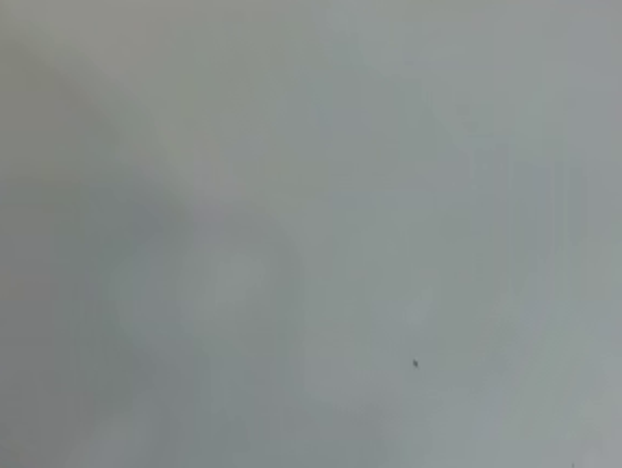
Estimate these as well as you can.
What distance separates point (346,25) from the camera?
around 42.9 cm
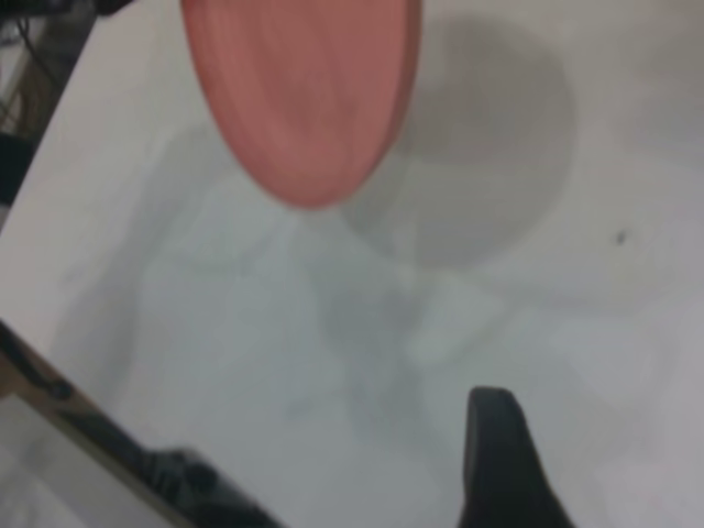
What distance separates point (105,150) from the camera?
around 70.5 cm
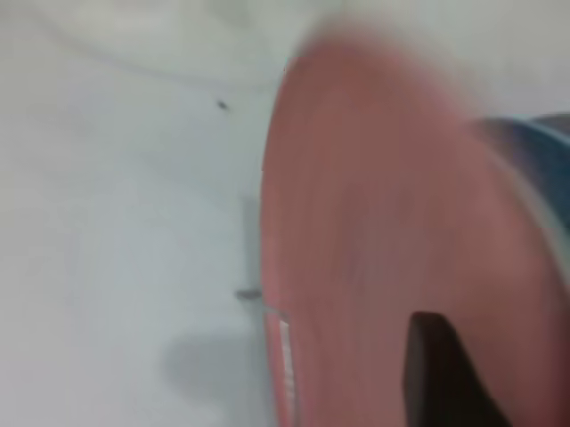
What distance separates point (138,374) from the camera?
around 30.3 cm
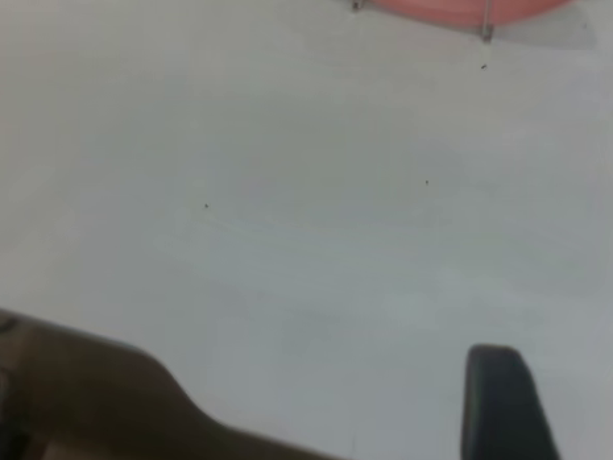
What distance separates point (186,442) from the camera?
around 125.8 cm
